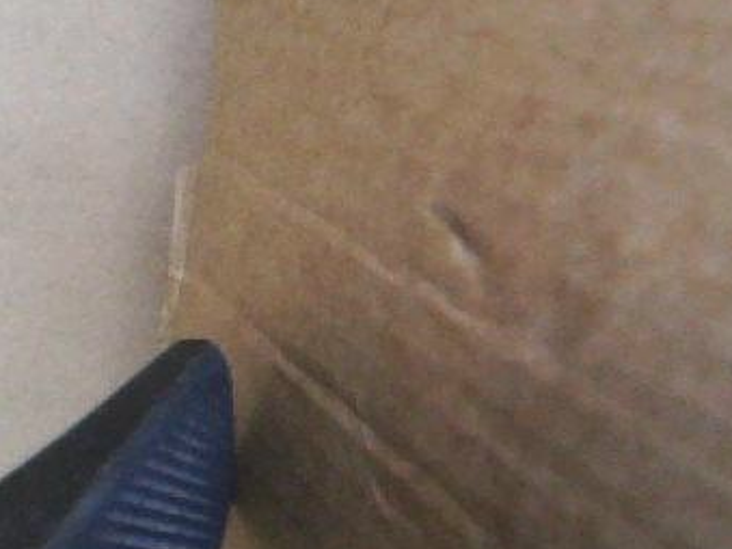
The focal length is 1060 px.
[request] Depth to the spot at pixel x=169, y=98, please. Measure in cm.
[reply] I'd estimate 16.3 cm.
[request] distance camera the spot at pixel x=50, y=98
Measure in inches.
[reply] About 6.4 in from the camera.
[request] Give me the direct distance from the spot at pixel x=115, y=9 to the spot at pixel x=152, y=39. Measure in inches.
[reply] Straight line: 0.3 in.
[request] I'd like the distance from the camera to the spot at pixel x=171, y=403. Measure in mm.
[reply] Its depth is about 106 mm.
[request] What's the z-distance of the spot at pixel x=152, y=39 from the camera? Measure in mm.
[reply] The spot at pixel x=152, y=39 sits about 161 mm away.
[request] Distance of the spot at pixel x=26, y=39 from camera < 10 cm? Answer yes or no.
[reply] no
